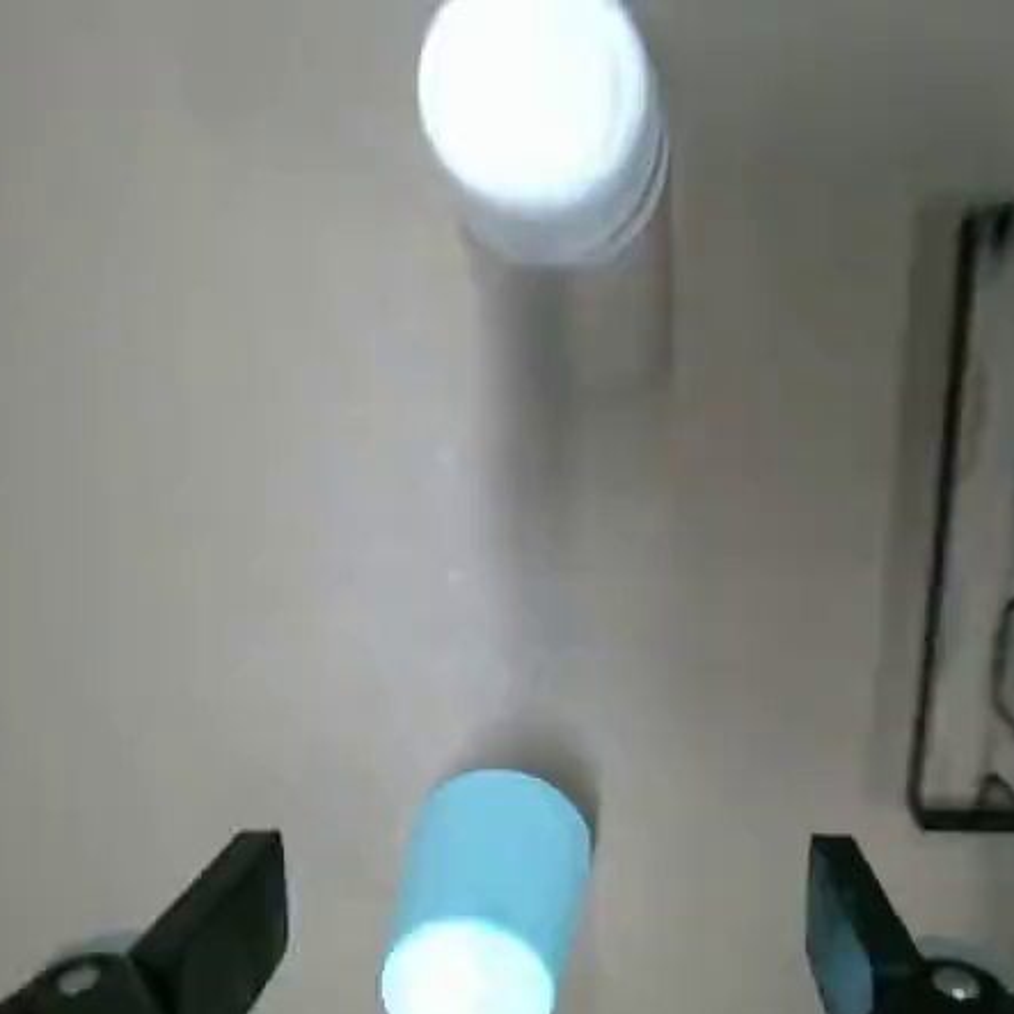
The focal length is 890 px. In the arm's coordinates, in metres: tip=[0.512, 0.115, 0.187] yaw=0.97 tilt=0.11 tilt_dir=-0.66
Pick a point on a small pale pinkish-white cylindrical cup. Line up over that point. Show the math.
Small pale pinkish-white cylindrical cup: pixel (541, 111)
Where the gripper would land: (588, 581)
Offset right in the picture ~ -0.007 m
Offset up in the picture ~ 0.143 m
Picture right, in the arm's axes = (cos(yaw), sin(yaw)) = (cos(0.97), sin(0.97)) = (0.565, 0.825)
Picture up, in the arm's axes = (-sin(yaw), cos(yaw)) = (-0.825, 0.565)
Move = offset right * picture right + offset up * picture up = -0.007 * (0.565, 0.825) + 0.143 * (-0.825, 0.565) = (-0.122, 0.075) m
Target = tip + move = (0.512, 0.115) + (-0.122, 0.075) = (0.390, 0.190) m
Distance to move = sqrt((-0.122)**2 + 0.075**2) = 0.143 m
Lined up to begin with (within 0.02 m)? 0.143 >= 0.02, so no
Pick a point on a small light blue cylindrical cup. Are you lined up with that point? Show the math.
Small light blue cylindrical cup: pixel (481, 905)
Where the gripper would land: (588, 581)
Offset right in the picture ~ -0.034 m
Offset up in the picture ~ -0.091 m
Picture right, in the arm's axes = (cos(yaw), sin(yaw)) = (cos(0.97), sin(0.97)) = (0.565, 0.825)
Picture up, in the arm's axes = (-sin(yaw), cos(yaw)) = (-0.825, 0.565)
Move = offset right * picture right + offset up * picture up = -0.034 * (0.565, 0.825) + (-0.091) * (-0.825, 0.565) = (0.056, -0.079) m
Target = tip + move = (0.512, 0.115) + (0.056, -0.079) = (0.568, 0.036) m
Distance to move = sqrt(0.056**2 + (-0.079)**2) = 0.097 m
Lined up (within 0.02 m)? 0.097 >= 0.02, so no
